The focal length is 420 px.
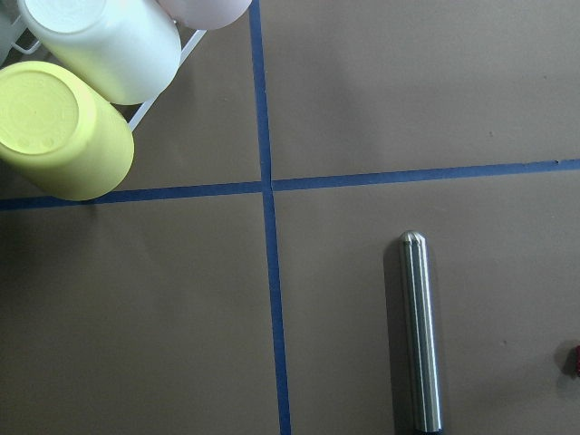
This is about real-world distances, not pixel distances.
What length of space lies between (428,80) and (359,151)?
8.9 centimetres

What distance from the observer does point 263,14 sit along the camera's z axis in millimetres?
371

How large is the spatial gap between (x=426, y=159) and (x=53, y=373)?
38.3cm

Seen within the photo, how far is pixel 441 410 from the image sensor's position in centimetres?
37.2

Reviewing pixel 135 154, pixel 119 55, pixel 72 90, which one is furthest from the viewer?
pixel 135 154

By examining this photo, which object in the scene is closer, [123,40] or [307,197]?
[123,40]

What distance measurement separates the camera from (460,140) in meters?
0.380

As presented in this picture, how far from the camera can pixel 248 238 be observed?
376 mm

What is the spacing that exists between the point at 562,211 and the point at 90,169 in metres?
0.391

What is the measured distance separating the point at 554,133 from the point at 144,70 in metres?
0.352

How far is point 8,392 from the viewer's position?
37.1 cm

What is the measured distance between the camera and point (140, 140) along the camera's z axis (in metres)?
0.371

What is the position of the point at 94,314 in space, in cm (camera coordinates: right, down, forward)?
(-17.3, 8.4, 37.2)

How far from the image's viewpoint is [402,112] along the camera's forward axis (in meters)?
0.377

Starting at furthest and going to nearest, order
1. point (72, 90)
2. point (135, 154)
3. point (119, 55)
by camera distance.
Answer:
point (135, 154)
point (119, 55)
point (72, 90)

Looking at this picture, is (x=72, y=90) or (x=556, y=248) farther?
(x=556, y=248)

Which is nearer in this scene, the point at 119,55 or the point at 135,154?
the point at 119,55

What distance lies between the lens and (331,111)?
14.78 inches

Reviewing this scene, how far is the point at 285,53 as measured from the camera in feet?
1.222

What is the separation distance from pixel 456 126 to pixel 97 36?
0.973 ft

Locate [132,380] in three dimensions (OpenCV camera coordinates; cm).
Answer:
(-14.0, 14.3, 37.5)

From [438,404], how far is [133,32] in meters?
0.370

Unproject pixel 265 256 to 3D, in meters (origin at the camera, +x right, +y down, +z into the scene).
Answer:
(-0.023, 0.032, 0.376)
